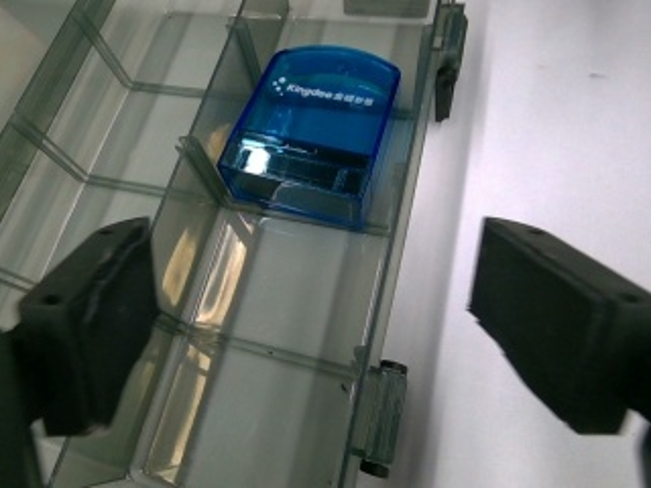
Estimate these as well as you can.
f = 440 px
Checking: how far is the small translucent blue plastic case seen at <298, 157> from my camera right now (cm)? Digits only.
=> 14.2
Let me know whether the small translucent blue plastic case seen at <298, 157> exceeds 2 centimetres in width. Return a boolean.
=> true
